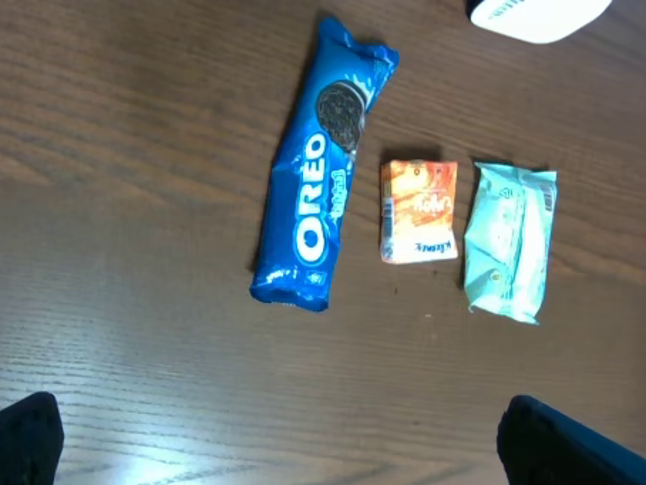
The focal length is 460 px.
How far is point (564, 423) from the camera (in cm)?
7.8
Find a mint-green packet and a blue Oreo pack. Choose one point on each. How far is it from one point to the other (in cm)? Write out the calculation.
Mint-green packet: pixel (512, 235), depth ≈ 35.9 cm
Blue Oreo pack: pixel (320, 171), depth ≈ 30.7 cm
Offset across the image ≈ 16.0 cm
Depth offset = 35.9 − 30.7 = 5.2 cm
Total distance = √(offset across the image² + depth offset²) = √(16.0² + 5.2²) = 16.8 cm
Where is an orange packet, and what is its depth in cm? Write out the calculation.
Pixel: (417, 208)
Edges: (419, 160), (419, 262)
Span in the image = 262 − 160 = 102 px
Real span ≈ 7.4 cm
Distance from the camera = focal length × real span ÷ span in the image = 460 × 7.4 ÷ 102 = 33.4 cm
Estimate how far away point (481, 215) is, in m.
0.366
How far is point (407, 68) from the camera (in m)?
0.352
